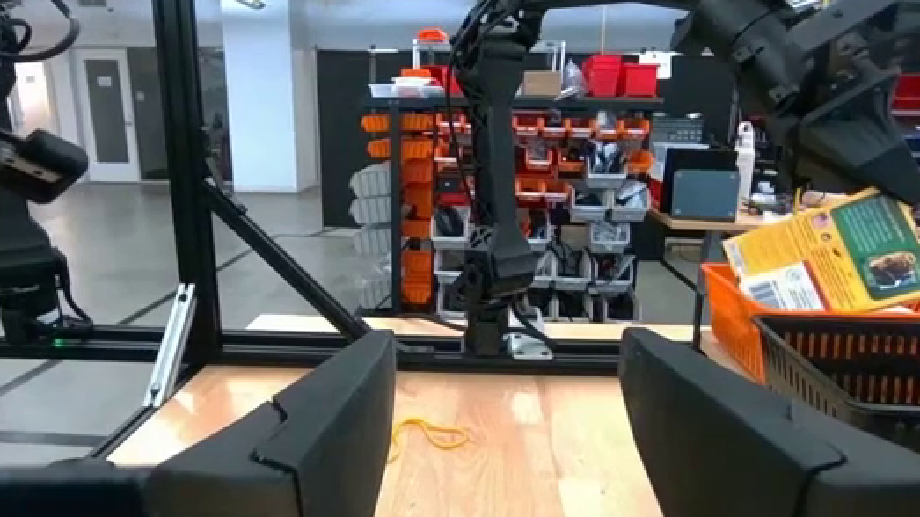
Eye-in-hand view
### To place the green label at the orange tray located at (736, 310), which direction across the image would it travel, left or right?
left

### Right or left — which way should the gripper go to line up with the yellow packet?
right

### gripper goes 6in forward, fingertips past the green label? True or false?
false

